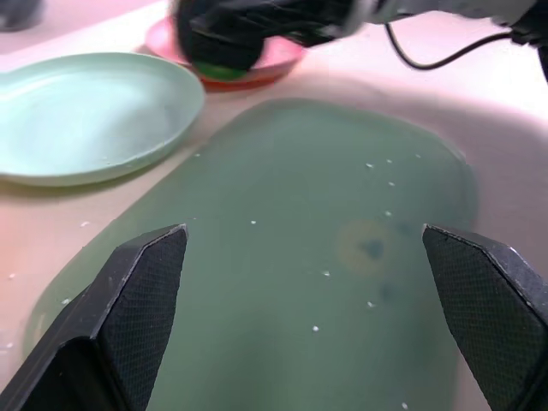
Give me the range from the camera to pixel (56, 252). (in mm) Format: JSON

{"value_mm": 201}

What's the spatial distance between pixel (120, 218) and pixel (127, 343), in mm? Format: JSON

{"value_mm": 173}

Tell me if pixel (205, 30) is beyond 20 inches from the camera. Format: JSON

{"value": false}

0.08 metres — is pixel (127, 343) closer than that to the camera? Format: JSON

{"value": true}

